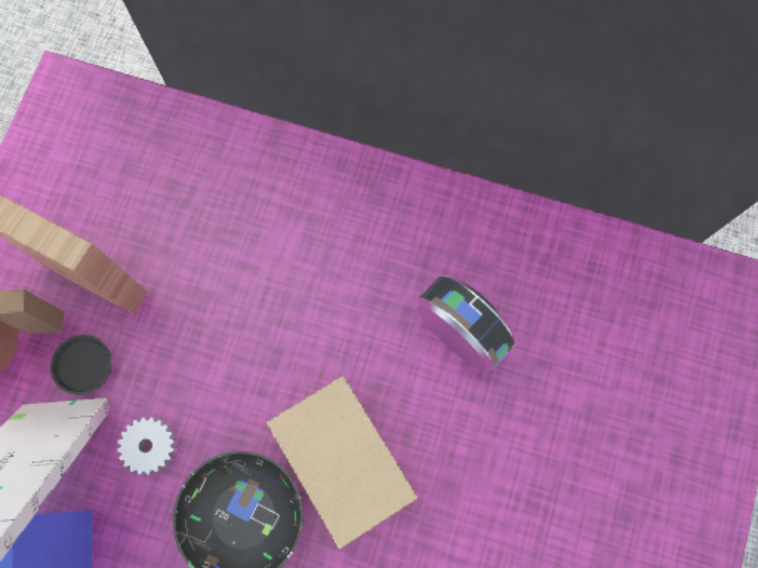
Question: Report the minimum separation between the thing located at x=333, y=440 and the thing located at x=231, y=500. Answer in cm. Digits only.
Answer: 0.5

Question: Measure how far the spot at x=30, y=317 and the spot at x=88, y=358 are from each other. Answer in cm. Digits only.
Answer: 7.1

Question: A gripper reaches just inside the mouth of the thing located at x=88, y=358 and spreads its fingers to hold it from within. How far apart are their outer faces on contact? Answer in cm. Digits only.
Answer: 4.8

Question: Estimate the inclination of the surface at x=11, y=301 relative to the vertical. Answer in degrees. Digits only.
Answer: 90

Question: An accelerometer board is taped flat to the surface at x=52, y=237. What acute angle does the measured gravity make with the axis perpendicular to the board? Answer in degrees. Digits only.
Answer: 0

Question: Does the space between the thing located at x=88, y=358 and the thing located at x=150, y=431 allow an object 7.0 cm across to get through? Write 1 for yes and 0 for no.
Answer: 0

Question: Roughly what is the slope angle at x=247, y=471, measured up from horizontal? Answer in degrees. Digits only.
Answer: 36

